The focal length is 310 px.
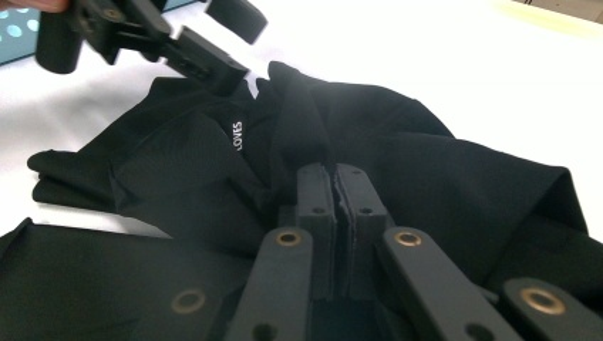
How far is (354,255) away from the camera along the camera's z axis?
0.078 m

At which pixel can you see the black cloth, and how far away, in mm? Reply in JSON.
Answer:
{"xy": [440, 176], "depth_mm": 139}

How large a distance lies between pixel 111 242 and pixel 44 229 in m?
0.044

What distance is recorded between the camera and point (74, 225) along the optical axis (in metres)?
0.167

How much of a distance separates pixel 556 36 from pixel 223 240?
1.088 feet

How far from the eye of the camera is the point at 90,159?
0.193m

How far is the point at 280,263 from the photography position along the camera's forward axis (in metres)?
0.062

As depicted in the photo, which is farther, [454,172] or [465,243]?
[454,172]

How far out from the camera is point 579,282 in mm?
91

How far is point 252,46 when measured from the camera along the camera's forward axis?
0.282m

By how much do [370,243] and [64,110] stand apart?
0.255 metres

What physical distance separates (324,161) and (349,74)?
0.457ft

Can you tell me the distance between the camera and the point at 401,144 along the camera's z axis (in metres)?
0.170

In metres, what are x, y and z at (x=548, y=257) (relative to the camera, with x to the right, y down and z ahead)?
(0.078, 0.028, 0.097)

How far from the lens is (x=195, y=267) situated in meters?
0.136

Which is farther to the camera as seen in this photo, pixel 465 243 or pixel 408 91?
pixel 408 91

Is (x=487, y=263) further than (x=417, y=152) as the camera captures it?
No

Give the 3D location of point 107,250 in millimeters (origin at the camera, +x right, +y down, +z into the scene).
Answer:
(-93, 39, 147)
